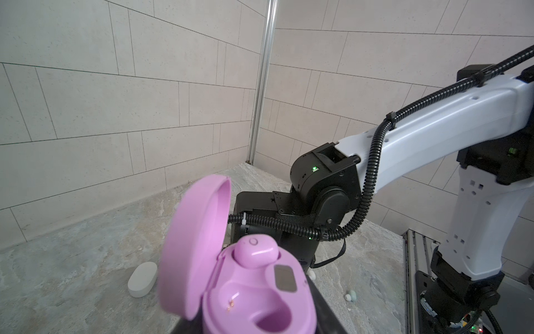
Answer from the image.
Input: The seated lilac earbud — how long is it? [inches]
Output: Probably 0.8 in.
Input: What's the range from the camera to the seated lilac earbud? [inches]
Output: About 3.2 in from the camera.
